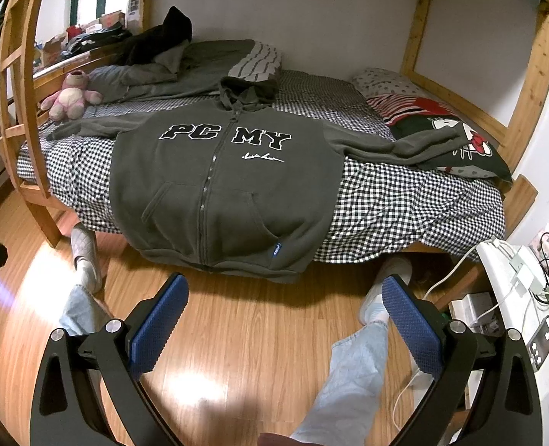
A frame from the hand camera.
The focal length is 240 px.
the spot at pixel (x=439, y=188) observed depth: 591 mm
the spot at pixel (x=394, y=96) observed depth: 959 mm
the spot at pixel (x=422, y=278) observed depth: 962 mm
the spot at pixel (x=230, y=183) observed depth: 590 mm
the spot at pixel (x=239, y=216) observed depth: 587 mm
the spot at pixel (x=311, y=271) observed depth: 1019 mm
